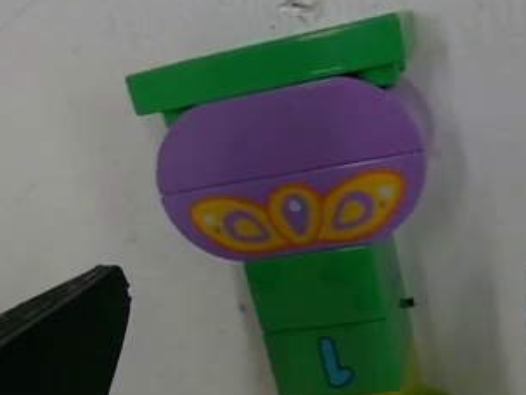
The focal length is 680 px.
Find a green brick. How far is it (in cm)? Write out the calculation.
Location: (346, 284)
Edge pixels: (319, 251), (331, 325)
Apparent span = sqrt((331 - 319)**2 + (325 - 251)**2) = 75 px
True span ~ 1.8 cm
Distance from the camera = focal length * true span / apparent span = 680 * 1.8 / 75 = 16.3 cm
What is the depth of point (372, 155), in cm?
14.6
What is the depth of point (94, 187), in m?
0.197
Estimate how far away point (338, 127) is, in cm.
14.6
